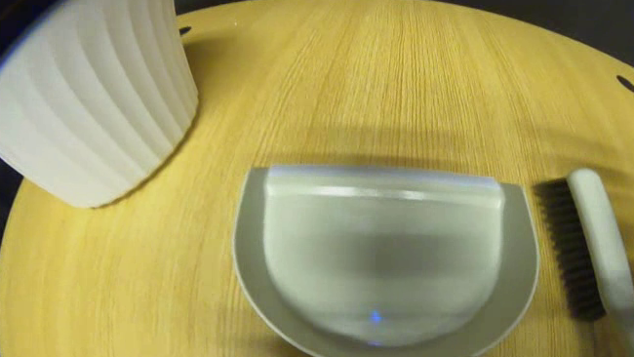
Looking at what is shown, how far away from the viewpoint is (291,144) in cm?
23.3

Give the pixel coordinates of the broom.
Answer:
(613,277)

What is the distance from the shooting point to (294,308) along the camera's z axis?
6.30 inches

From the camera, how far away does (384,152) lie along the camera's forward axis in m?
0.22

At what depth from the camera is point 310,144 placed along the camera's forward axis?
0.758 feet

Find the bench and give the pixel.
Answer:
(407, 71)

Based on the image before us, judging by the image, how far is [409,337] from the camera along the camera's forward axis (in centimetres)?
14.2

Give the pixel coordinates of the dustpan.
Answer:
(387,256)

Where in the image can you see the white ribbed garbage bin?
(96, 90)

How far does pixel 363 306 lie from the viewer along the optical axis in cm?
15.8

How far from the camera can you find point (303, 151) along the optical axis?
0.23 metres
